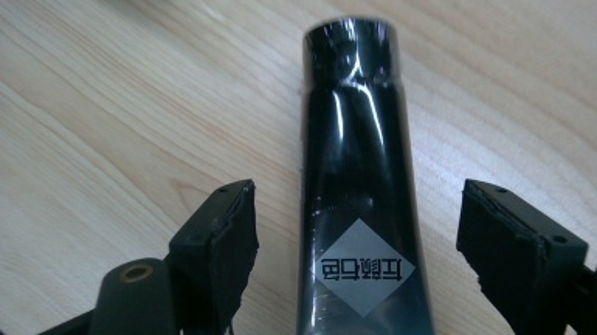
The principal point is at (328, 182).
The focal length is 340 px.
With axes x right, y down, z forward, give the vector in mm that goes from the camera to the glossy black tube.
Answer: (12, 51, 118)
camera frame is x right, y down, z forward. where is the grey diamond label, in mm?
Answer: (12, 31, 122)
